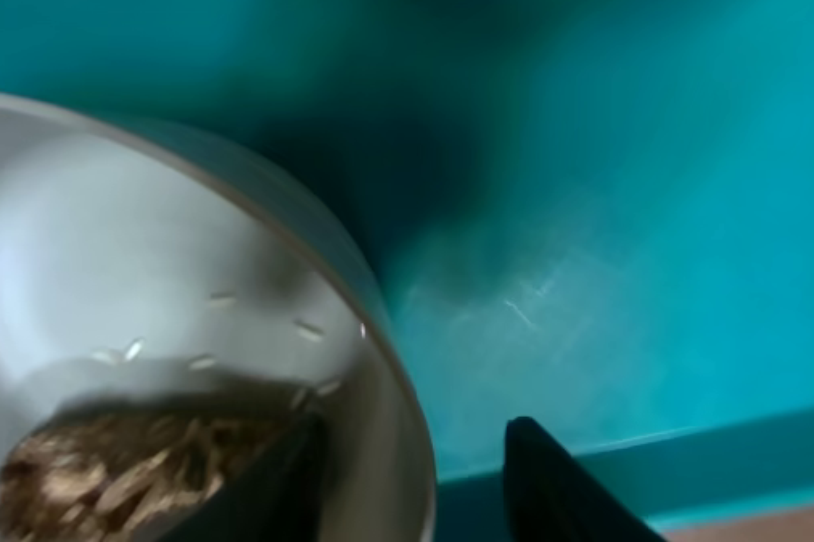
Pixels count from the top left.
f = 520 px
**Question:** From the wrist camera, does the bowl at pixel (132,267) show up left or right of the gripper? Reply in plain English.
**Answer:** Measured against the claw, the bowl lies left.

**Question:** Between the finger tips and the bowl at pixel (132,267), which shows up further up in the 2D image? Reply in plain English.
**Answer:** The bowl at pixel (132,267) is further up in the 2D image.

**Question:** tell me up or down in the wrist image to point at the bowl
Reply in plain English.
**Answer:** To aim directly at the bowl, the end effector must shift, in its own camera frame, up.

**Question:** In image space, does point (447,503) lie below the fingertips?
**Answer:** Yes.

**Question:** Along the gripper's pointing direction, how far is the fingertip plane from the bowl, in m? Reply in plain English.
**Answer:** For the fingertips to be even with the bowl, the arm must advance 0.031 m.

